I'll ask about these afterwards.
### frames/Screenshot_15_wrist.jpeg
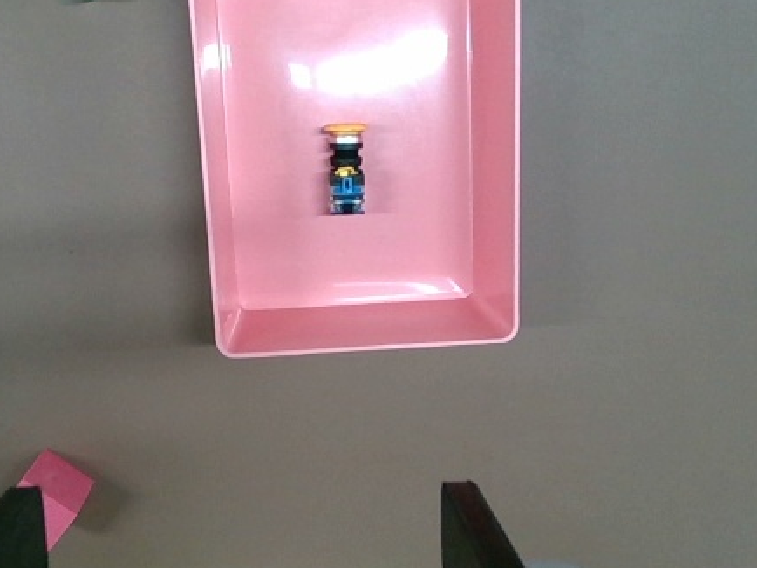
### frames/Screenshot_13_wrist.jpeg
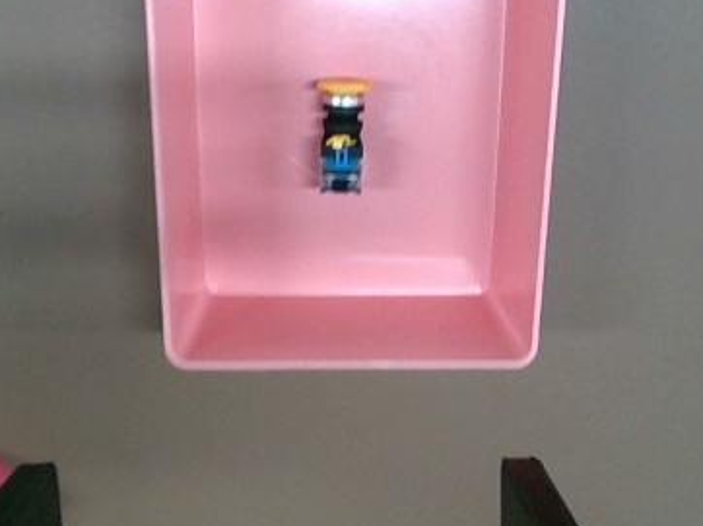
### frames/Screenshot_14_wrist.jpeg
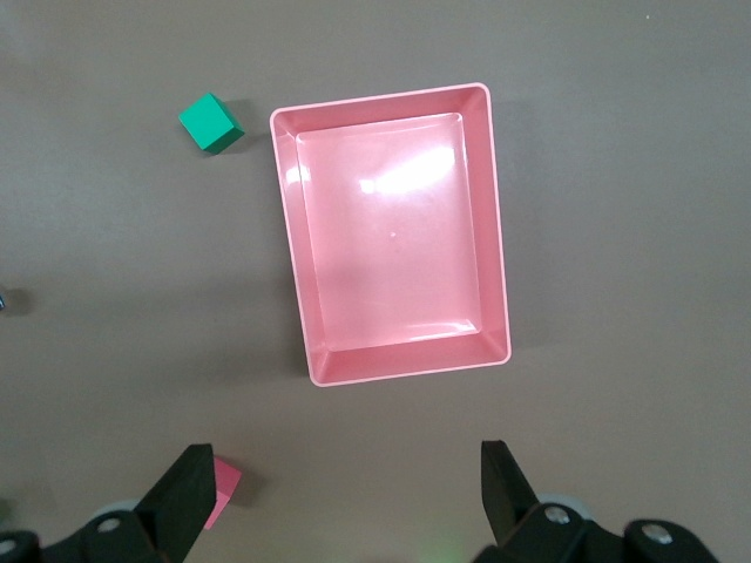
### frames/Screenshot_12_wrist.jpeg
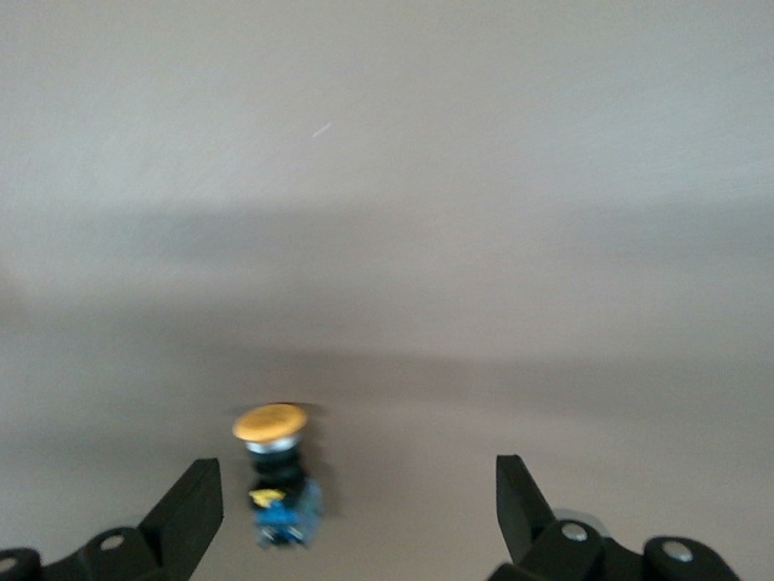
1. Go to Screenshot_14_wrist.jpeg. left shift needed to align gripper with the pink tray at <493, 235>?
no
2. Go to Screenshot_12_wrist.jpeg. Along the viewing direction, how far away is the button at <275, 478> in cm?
about 26.5 centimeters
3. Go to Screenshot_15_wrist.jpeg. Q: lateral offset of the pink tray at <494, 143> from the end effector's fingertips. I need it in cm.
18.1 centimeters to the right
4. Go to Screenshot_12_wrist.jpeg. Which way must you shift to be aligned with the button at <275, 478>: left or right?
left
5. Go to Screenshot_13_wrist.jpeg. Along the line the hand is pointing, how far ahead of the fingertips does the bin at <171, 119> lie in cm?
about 32.5 centimeters
